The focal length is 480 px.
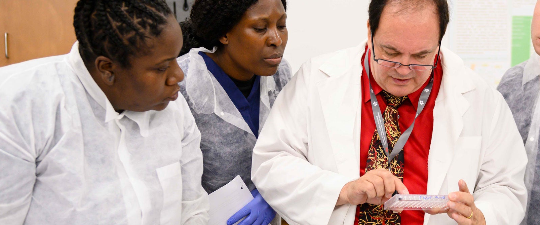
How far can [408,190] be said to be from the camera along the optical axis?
48.3 inches

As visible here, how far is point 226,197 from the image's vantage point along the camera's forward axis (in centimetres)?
142

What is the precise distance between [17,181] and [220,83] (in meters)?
0.73

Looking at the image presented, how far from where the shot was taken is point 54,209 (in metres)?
0.94

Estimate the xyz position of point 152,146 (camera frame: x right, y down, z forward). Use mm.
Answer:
(-257, 77, 1091)

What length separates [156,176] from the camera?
42.3 inches

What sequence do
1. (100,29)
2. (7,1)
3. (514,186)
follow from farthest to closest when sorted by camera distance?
1. (7,1)
2. (514,186)
3. (100,29)

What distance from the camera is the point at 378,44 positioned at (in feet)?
4.24

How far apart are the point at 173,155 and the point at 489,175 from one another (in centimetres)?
86

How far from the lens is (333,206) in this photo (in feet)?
3.96

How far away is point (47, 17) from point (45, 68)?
1597 mm

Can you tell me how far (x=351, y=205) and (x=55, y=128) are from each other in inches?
28.3

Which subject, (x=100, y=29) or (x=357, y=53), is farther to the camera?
(x=357, y=53)

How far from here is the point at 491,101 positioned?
4.44ft

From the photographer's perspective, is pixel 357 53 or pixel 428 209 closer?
pixel 428 209

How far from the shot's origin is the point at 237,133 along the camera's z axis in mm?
1505

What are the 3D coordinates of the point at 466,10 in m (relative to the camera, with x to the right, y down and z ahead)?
(1.15, -0.60, 2.69)

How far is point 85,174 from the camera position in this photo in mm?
977

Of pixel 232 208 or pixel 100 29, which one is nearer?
pixel 100 29

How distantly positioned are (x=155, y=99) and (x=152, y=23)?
16cm

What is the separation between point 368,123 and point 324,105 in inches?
5.4

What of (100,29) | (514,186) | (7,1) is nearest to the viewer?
(100,29)

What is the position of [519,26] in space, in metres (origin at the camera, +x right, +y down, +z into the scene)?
(1.49, -0.51, 2.72)
